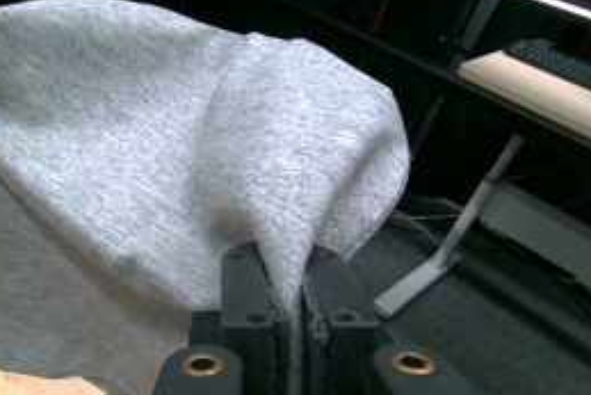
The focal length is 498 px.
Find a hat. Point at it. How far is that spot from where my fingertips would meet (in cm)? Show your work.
Where the fingertips would meet: at (275, 277), depth ≈ 11.2 cm
Hat: at (131, 167), depth ≈ 16.6 cm
Forward = object depth - fingertip depth = 16.6 - 11.2 = 5.4 cm
Right of the fingertips ≈ -4.4 cm
Down from the fingertips ≈ -3.4 cm
Distance = √(forward² + right² + down²) = √(5.4² + (-4.4)² + (-3.4)²) = 7.8 cm
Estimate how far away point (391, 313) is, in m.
1.50
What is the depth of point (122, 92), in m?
0.18
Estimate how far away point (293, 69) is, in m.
0.16
